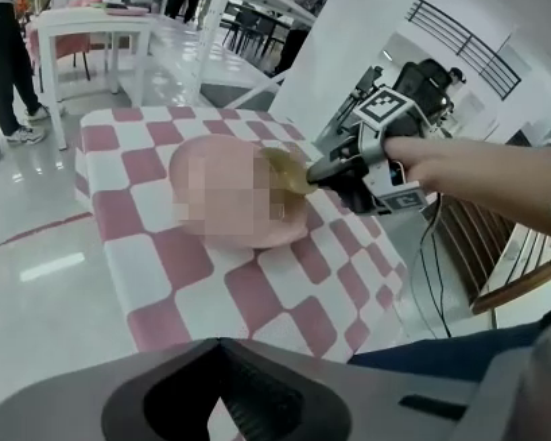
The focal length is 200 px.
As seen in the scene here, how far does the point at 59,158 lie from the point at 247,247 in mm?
1331

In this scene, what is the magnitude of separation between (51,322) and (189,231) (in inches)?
31.69

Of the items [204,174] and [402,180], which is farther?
[204,174]

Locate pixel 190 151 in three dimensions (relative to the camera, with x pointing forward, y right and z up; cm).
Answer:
(33.0, -14.3, 12.5)

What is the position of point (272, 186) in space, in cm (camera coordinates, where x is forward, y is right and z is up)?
(39.2, -0.4, 6.4)

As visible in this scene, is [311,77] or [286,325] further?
[311,77]

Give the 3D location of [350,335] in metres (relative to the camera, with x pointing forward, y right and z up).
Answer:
(0.319, 0.136, -0.186)

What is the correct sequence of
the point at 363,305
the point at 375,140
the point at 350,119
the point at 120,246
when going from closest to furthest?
the point at 120,246, the point at 375,140, the point at 363,305, the point at 350,119

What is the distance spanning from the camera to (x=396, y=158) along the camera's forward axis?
0.850 feet

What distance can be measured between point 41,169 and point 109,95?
3.367 ft

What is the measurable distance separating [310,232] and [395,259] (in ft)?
0.978

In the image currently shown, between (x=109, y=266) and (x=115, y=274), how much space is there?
0.013 meters

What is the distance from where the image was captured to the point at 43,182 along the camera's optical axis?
630 mm

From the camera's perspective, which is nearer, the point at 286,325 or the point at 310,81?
the point at 286,325

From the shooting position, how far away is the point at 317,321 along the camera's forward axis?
0.298m

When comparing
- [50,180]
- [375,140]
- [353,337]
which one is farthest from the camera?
[50,180]

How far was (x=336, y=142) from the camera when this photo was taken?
82.49 inches

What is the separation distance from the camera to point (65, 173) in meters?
0.729

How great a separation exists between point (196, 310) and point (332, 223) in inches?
13.66

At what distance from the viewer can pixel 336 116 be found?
8.537 ft

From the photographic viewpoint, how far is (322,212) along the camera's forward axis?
469 mm

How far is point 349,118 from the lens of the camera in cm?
253.7

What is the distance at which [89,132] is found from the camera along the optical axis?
0.259 meters
